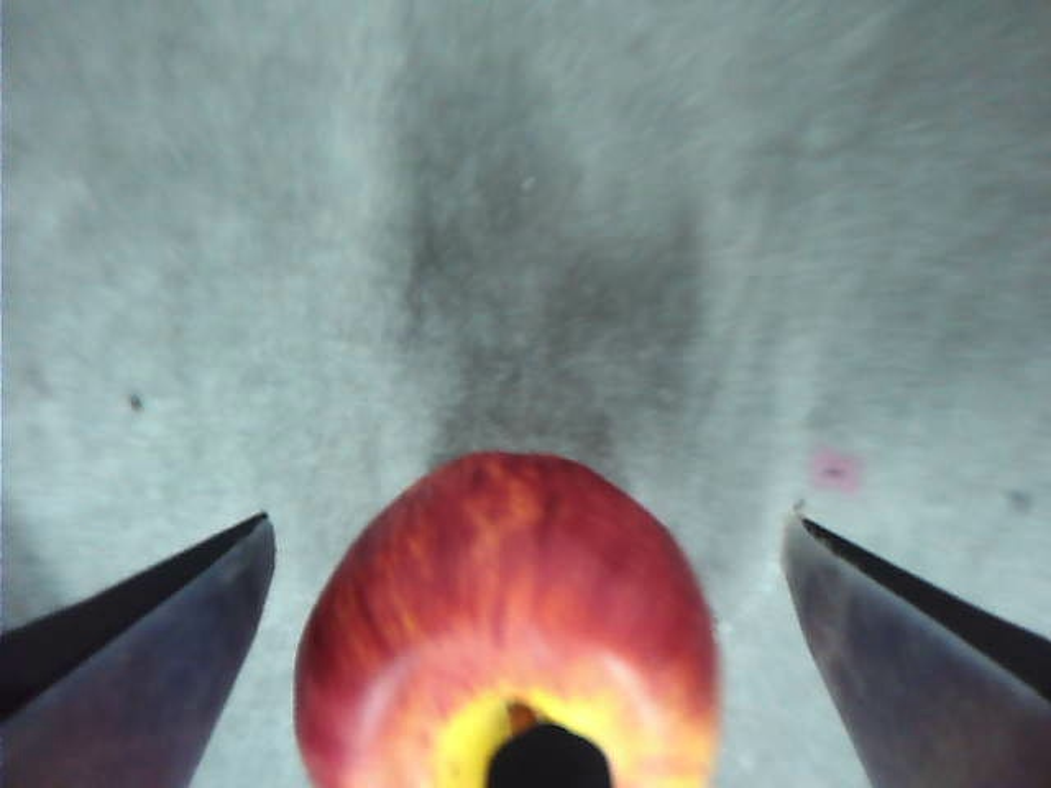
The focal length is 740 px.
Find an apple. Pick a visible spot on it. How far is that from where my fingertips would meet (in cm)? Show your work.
Where the fingertips would meet: at (537, 534), depth ≈ 13.4 cm
Apple: at (506, 631), depth ≈ 10.4 cm
Ahead = object depth − fingertip depth = 10.4 − 13.4 = -3.0 cm
Right of the fingertips ≈ -0.4 cm
Down from the fingertips ≈ 0.8 cm
Total distance = √(ahead² + right² + down²) = √((-3.0)² + (-0.4)² + 0.8²) = 3.1 cm
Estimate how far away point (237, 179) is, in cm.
16.3
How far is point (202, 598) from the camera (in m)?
0.102
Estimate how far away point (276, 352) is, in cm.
17.0
